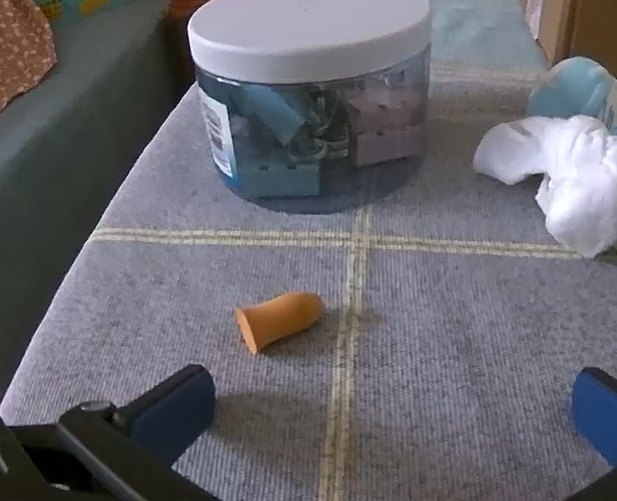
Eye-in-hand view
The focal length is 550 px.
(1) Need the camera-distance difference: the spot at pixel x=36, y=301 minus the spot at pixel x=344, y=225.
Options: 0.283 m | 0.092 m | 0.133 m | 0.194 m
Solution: 0.283 m
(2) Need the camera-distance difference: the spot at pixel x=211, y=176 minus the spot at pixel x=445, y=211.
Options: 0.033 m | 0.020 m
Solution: 0.033 m
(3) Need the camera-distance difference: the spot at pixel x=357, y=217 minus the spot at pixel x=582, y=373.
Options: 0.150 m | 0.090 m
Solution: 0.090 m
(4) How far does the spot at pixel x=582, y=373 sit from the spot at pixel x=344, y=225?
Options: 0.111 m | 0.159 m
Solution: 0.111 m
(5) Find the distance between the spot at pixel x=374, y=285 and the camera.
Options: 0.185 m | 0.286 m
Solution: 0.185 m
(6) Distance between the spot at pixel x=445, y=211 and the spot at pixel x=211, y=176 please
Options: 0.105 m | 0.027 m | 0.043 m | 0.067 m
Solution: 0.105 m
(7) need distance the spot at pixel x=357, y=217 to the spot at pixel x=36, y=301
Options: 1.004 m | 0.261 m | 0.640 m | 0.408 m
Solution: 0.408 m
